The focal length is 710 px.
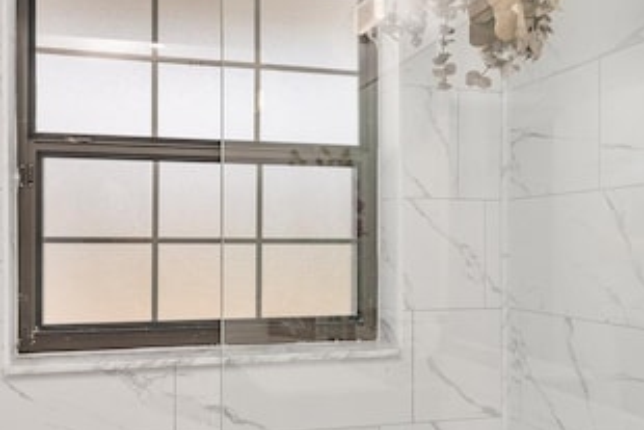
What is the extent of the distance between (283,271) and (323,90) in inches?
10.6

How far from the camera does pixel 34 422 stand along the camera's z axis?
1611mm

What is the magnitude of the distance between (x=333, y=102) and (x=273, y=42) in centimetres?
12

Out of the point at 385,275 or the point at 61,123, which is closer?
the point at 385,275

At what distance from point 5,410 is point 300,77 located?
43.9 inches

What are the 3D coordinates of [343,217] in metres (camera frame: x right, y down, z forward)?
(0.03, 0.00, 1.06)

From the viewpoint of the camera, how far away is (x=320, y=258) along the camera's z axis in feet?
3.41

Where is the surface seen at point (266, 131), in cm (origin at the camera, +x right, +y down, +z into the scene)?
(-8, -12, 104)

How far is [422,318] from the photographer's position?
1.09m

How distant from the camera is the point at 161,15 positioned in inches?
75.6

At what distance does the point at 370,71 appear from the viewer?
3.51 feet

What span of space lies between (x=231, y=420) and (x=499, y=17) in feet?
2.41

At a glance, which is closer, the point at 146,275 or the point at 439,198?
the point at 439,198

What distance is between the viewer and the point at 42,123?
1792 millimetres

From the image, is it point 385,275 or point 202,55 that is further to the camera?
point 202,55

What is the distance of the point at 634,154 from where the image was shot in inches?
47.6

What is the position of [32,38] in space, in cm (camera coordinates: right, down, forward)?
(-75, -45, 181)

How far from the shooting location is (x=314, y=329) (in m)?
1.04

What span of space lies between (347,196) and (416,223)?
0.11m

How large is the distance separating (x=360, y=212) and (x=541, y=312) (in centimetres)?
34

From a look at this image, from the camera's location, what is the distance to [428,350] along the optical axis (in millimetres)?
1087
